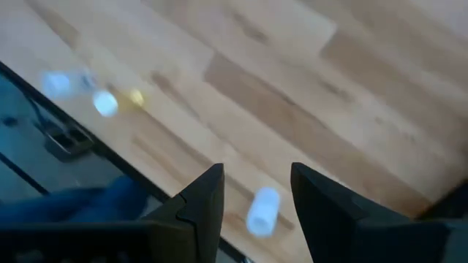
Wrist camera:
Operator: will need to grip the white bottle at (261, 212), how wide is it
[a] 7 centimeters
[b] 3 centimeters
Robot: b
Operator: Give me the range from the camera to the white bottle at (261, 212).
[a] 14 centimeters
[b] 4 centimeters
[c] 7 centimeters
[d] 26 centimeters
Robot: d
